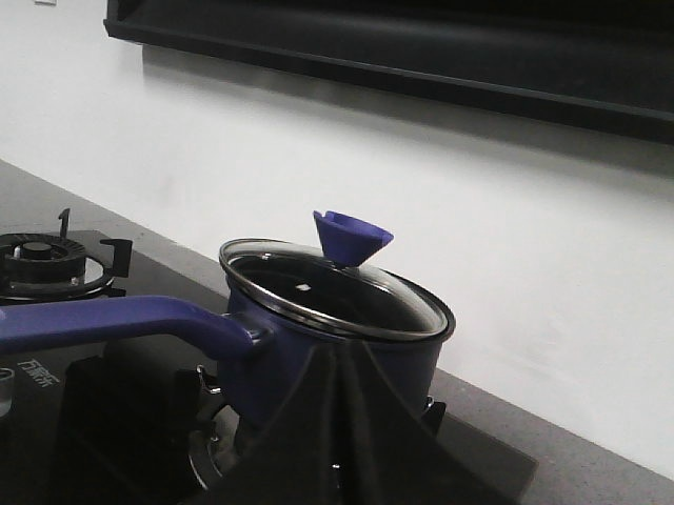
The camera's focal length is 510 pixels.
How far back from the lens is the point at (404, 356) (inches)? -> Seen from the camera, the point at (404, 356) lies at a depth of 12.9 in.
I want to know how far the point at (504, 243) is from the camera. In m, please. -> The depth of the point at (504, 243) is 0.590 m.
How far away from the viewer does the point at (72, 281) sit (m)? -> The z-distance from the camera to the point at (72, 281) is 0.617 m.
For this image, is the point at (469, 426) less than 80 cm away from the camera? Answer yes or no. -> Yes
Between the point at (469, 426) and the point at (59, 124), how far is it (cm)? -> Taking depth into account, the point at (59, 124) and the point at (469, 426) are 100.0 cm apart.
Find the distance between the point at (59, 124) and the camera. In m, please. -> The point at (59, 124) sits 1.075 m from the camera.
